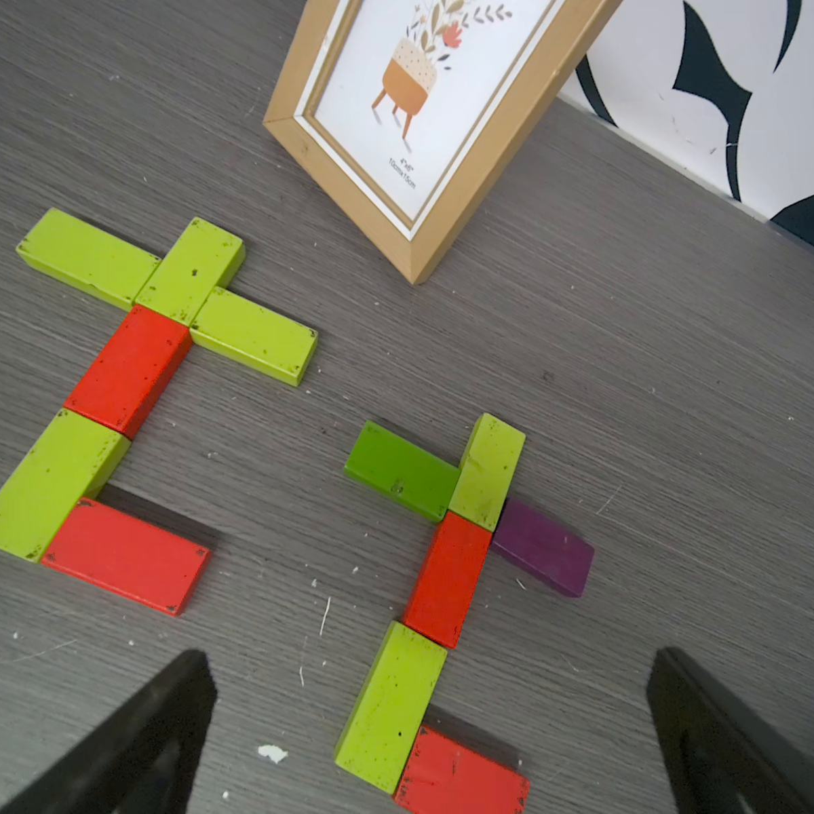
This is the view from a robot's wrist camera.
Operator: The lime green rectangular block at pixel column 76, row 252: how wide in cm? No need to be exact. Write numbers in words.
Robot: Three centimetres
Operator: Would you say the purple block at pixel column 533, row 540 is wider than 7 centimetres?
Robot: No
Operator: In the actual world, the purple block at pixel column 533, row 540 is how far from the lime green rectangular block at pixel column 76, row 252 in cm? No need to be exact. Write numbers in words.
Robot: Twenty-eight centimetres
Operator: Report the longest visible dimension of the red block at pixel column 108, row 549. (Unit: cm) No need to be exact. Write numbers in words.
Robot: Six centimetres
